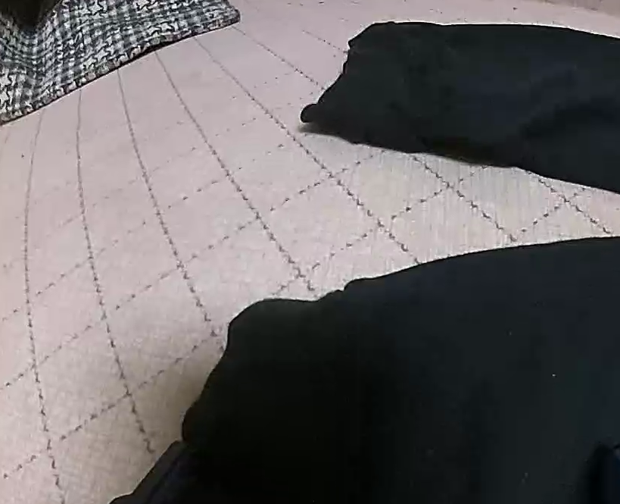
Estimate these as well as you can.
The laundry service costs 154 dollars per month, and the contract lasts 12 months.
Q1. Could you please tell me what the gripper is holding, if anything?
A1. Nothing that can be seen

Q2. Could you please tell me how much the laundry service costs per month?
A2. 154 dollars

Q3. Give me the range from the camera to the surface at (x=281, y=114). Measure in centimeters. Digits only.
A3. 22.7

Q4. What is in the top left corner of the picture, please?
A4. A checked piece of fabric

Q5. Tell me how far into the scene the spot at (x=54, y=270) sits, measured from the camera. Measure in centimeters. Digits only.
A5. 17.7

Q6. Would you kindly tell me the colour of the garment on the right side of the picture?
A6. The garment is black.

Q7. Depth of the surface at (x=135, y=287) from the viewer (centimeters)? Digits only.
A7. 16.0

